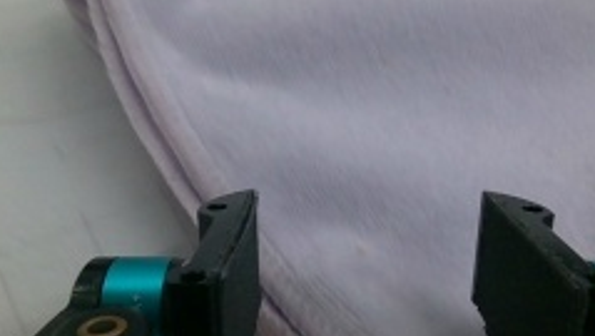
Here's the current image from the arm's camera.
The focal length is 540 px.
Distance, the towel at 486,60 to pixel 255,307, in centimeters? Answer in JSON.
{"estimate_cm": 13}
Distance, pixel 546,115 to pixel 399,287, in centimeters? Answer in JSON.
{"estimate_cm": 9}
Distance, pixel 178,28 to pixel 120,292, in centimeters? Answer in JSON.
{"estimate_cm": 8}
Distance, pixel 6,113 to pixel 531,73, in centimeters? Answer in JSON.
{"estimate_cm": 16}
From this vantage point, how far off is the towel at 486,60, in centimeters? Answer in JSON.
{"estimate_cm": 18}
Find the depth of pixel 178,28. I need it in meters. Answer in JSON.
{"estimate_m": 0.14}
